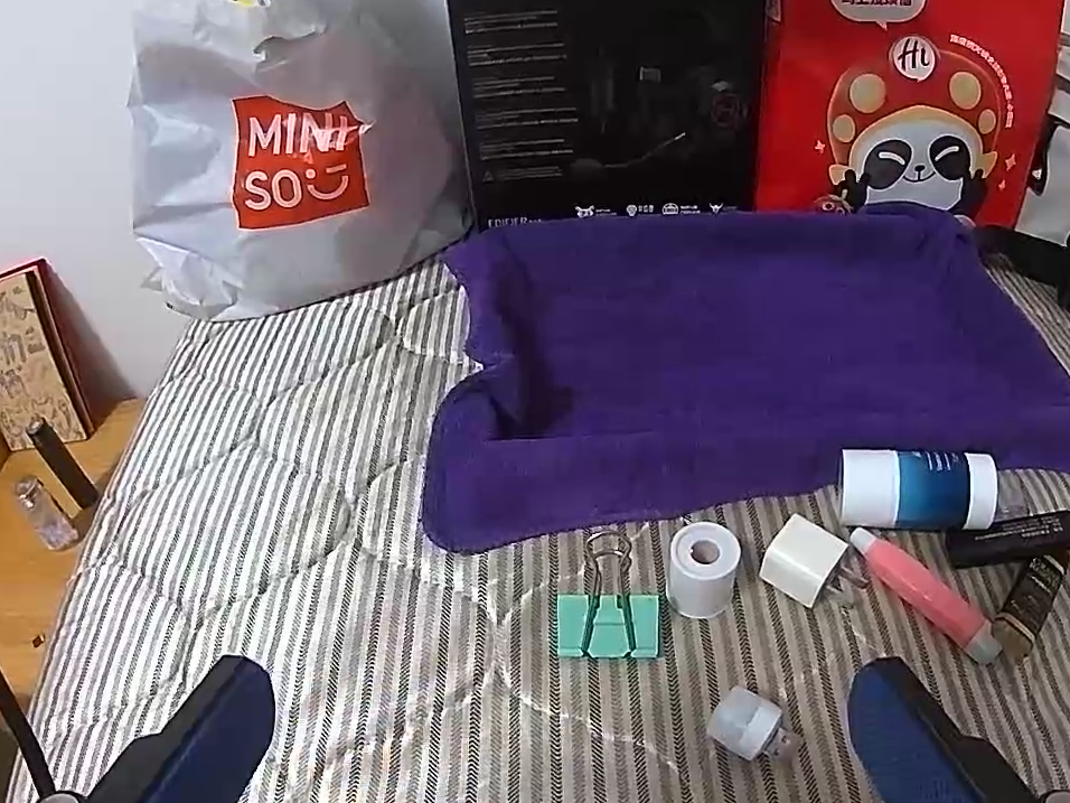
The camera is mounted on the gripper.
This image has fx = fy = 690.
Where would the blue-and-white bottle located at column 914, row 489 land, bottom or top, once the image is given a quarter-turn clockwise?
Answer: Bottom.
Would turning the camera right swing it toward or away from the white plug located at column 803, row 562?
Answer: Toward.
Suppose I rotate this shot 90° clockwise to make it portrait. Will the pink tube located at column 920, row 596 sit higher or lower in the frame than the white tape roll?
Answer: Lower.
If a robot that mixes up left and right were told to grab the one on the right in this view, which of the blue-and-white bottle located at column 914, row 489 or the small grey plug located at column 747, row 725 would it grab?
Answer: The small grey plug.
